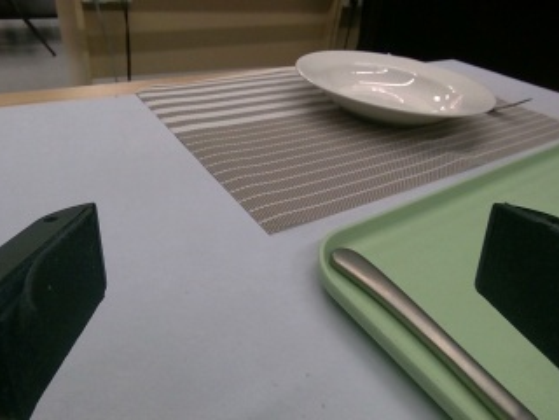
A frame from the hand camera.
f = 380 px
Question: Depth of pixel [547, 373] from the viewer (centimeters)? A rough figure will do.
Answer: 18

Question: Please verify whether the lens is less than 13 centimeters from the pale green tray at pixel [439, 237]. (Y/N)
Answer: N.

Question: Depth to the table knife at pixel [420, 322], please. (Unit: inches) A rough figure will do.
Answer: 7

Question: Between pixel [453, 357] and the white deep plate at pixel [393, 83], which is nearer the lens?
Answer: pixel [453, 357]

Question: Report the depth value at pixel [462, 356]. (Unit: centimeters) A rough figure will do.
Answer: 17

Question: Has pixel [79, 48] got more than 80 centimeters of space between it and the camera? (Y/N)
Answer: Y.

